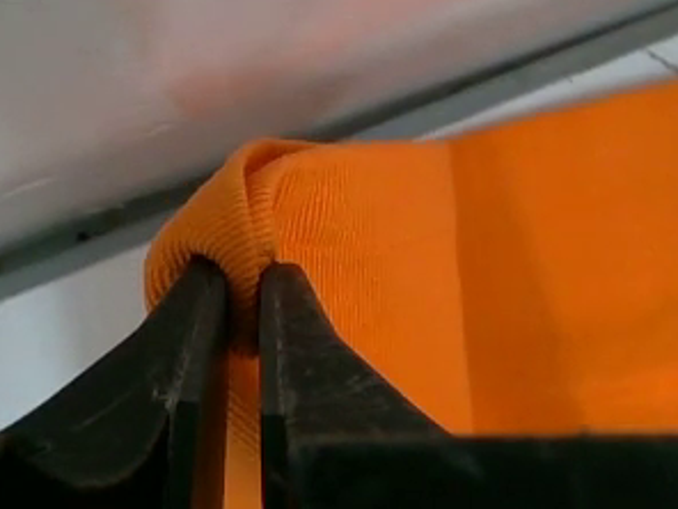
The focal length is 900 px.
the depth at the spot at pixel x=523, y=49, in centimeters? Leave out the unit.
33.0
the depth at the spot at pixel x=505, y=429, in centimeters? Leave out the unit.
32.9
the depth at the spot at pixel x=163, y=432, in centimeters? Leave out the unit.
7.8
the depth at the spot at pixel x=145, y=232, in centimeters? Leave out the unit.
32.4
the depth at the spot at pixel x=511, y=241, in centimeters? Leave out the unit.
32.8
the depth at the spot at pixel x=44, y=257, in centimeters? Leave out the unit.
32.8
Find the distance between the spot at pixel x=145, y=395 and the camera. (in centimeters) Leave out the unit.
8.9
